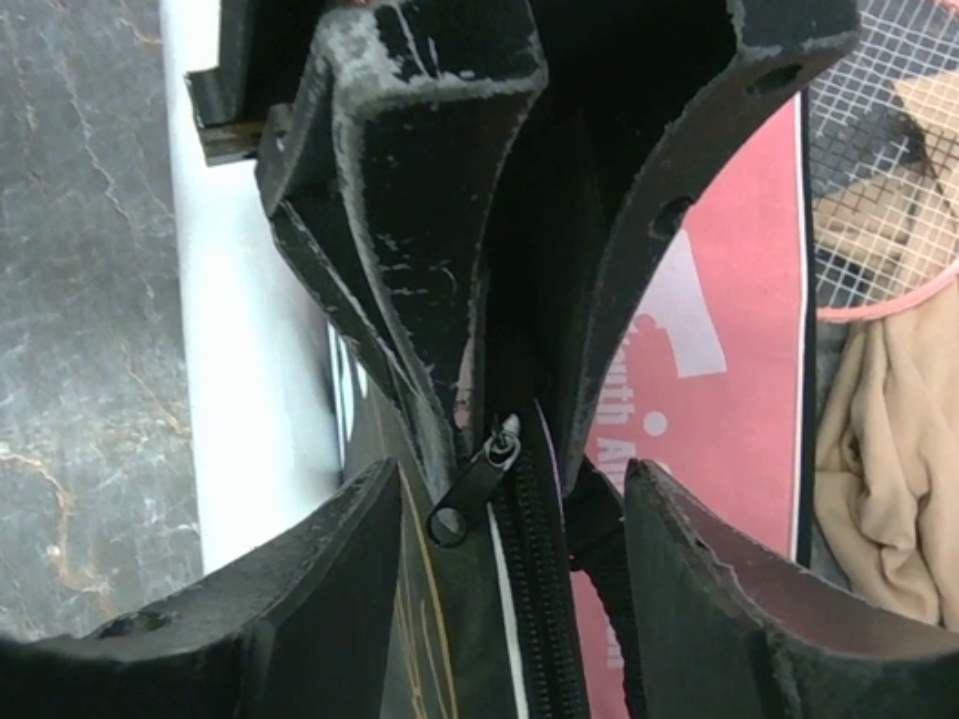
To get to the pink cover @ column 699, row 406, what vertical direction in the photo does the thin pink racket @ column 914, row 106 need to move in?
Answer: down
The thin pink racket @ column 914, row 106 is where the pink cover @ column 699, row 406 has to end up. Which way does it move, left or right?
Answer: right
